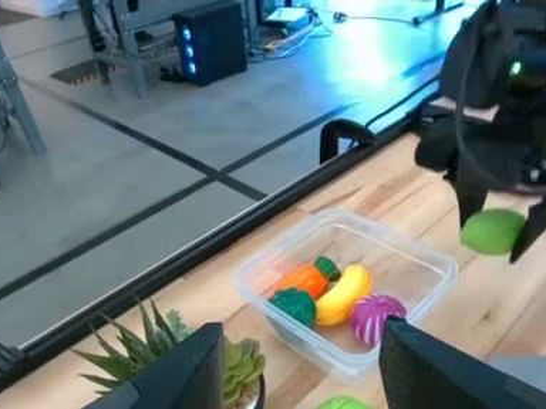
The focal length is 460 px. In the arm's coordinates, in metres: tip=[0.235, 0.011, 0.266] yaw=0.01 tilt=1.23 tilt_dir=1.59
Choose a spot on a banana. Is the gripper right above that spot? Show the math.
Banana: pixel (344, 296)
Spot straight below the gripper: below the picture
Error right in the picture ≈ 0.071 m
Error up in the picture ≈ 0.270 m
Picture right, in the arm's axes = (cos(yaw), sin(yaw)) = (cos(0.01), sin(0.01)) = (1.000, 0.010)
Picture up, in the arm's axes = (-sin(yaw), cos(yaw)) = (-0.010, 1.000)
Move = error right × picture right + error up × picture up = 0.071 × (1.000, 0.010) + 0.270 × (-0.010, 1.000) = (0.068, 0.271) m
New position = tip + move = (0.235, 0.011) + (0.068, 0.271) = (0.303, 0.282) m
Distance to move = √(0.068² + 0.271²) = 0.279 m
Lined up (within 0.02 m)? 0.279 ≥ 0.02, so no
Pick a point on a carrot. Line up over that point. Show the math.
Carrot: pixel (304, 281)
Spot straight below the gripper: below the picture
Error right in the picture ≈ 0.031 m
Error up in the picture ≈ 0.289 m
Picture right, in the arm's axes = (cos(yaw), sin(yaw)) = (cos(0.01), sin(0.01)) = (1.000, 0.010)
Picture up, in the arm's axes = (-sin(yaw), cos(yaw)) = (-0.010, 1.000)
Move = error right × picture right + error up × picture up = 0.031 × (1.000, 0.010) + 0.289 × (-0.010, 1.000) = (0.028, 0.289) m
New position = tip + move = (0.235, 0.011) + (0.028, 0.289) = (0.263, 0.300) m
Distance to move = √(0.028² + 0.289²) = 0.290 m
Lined up to begin with (within 0.02 m)? 0.290 ≥ 0.02, so no
